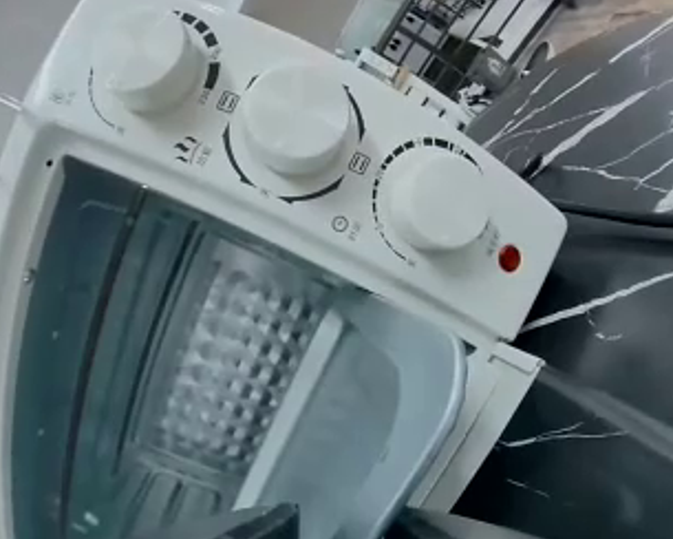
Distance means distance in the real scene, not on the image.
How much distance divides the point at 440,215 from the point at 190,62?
0.350 ft

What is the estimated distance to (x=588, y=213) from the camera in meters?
0.15

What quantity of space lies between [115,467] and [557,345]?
44.7cm

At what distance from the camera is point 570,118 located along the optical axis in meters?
0.23

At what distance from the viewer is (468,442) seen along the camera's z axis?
12.9 cm

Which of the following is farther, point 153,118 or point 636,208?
point 636,208

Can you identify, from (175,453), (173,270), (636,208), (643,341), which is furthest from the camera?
(175,453)

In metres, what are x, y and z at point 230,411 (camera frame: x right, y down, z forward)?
(-0.134, 0.172, 0.376)

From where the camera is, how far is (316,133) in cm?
11.4

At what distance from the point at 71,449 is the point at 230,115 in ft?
0.80

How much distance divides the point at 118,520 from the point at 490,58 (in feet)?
10.35

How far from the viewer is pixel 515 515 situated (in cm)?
11.3

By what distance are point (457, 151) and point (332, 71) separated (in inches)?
2.37

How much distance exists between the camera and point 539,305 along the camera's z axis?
17.7 centimetres

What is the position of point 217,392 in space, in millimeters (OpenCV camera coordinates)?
(-147, 145, 374)

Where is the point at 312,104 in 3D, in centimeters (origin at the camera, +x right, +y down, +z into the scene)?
(-0.8, -5.7, 11.3)

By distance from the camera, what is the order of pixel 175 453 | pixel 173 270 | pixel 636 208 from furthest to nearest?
pixel 175 453
pixel 173 270
pixel 636 208

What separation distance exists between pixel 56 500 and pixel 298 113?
305mm

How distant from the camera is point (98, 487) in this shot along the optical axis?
0.27 meters

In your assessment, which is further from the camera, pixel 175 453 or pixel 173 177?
pixel 175 453

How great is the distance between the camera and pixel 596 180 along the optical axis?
178mm

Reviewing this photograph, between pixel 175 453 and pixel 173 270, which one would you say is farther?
pixel 175 453

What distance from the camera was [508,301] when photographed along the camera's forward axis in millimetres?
147
